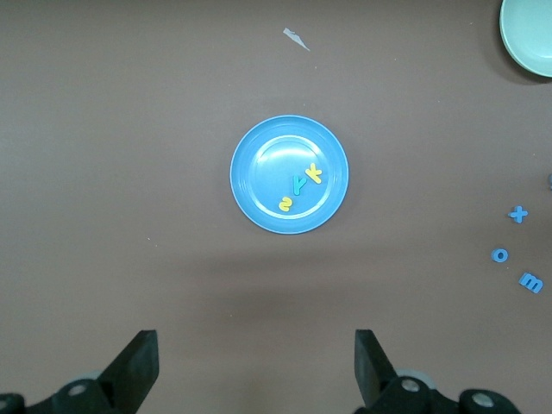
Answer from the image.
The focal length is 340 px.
depth of pixel column 169, row 387
Answer: 613 mm
Would you say pixel column 385, row 197 lies more than 1300 mm from where the camera is? Write 1 for yes and 0 for no.
Answer: 0
What depth does the camera see pixel column 116, row 67 at?
Answer: 562 mm
how far away is pixel column 169, row 387 from pixel column 48, row 254
Answer: 327 mm
What's the distance to pixel column 48, row 254 from the camera position?
Answer: 592 mm
What depth does the camera see pixel column 210, row 263 at?
Answer: 592 mm
what's the real distance pixel column 210, row 263 to pixel column 351, row 319
Answer: 271 mm
